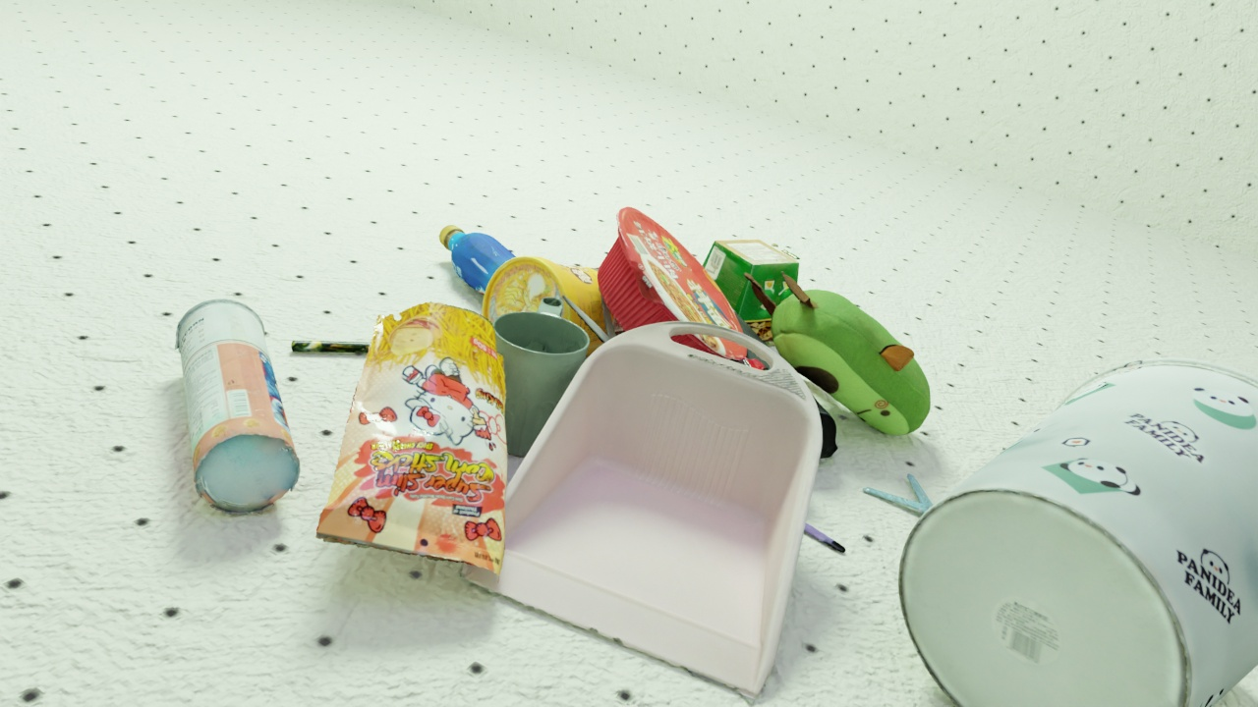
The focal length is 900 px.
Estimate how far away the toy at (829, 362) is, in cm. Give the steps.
Edges: (746, 277), (928, 415)
Real size parallel to the image plane ≈ 23.6 cm
Apparent size = √((928 − 746)² + (415 − 277)²) = 228 px
Depth = focal length × real size / apparent size = 900 × 23.6 / 228 = 93.2 cm
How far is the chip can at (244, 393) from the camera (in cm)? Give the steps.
Edges: (224, 299), (251, 512)
Real size parallel to the image plane ≈ 16.7 cm
Apparent size = √((251 − 224)² + (512 − 299)²) = 215 px
Depth = focal length × real size / apparent size = 900 × 16.7 / 215 = 69.9 cm
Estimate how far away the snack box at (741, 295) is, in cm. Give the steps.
Edges: (706, 257), (791, 295)
Real size parallel to the image plane ≈ 11.6 cm
Apparent size = √((791 − 706)² + (295 − 257)²) = 93 px
Depth = focal length × real size / apparent size = 900 × 11.6 / 93 = 112.3 cm
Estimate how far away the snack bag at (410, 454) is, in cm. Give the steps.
Edges: (421, 303), (422, 556)
Real size parallel to the image plane ≈ 18.1 cm
Apparent size = √((422 − 421)² + (556 − 303)²) = 253 px
Depth = focal length × real size / apparent size = 900 × 18.1 / 253 = 64.4 cm
